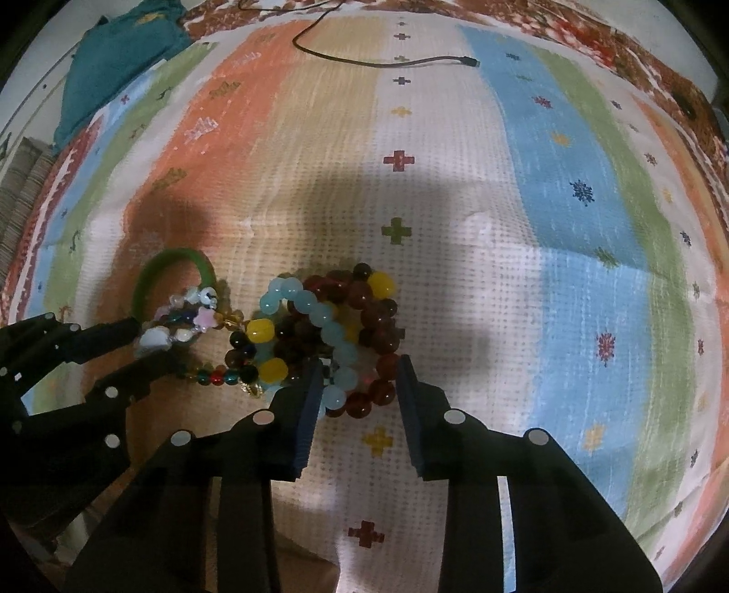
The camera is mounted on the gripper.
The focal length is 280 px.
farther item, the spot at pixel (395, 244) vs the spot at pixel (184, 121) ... the spot at pixel (184, 121)
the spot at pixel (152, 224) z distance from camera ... 6.8 inches
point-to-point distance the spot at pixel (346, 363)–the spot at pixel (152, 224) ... 7.5 inches
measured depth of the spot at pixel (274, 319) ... 5.6 inches
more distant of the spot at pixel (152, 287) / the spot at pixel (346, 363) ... the spot at pixel (152, 287)
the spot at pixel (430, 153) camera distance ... 6.6 inches
